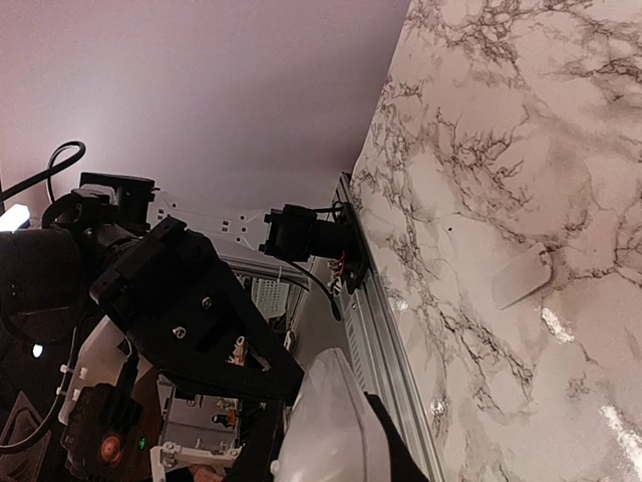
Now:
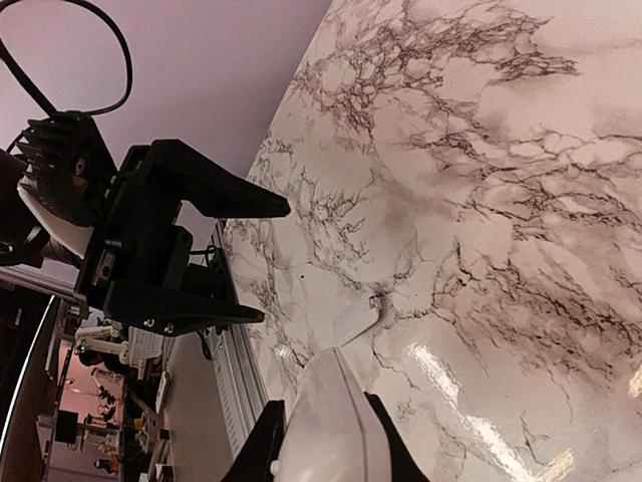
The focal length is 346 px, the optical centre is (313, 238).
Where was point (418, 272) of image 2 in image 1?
[596, 223]
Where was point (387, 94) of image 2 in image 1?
[527, 20]
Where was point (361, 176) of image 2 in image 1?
[512, 112]
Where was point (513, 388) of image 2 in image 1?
out of view
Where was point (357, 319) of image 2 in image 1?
[521, 278]
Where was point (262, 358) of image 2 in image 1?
[402, 320]
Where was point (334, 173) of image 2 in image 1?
[477, 111]
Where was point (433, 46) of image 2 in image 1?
out of view
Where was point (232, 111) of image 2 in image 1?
[345, 59]
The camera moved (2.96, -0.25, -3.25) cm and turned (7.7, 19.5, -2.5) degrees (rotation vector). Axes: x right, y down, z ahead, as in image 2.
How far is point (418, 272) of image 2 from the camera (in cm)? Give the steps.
In image 1: (596, 223)
Lens distortion: too large to triangulate
Estimated depth ≈ 22.7 cm
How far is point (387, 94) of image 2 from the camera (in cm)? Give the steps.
In image 1: (527, 20)
Lens distortion: too large to triangulate
Estimated depth ≈ 31.9 cm
